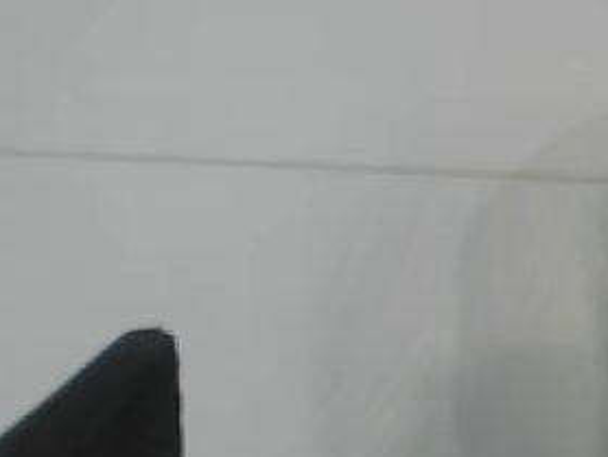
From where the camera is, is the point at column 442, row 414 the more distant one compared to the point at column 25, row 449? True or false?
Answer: true
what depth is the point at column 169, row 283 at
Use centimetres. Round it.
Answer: Somewhere near 32 cm.
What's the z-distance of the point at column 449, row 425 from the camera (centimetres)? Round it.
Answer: Estimated at 29 cm.
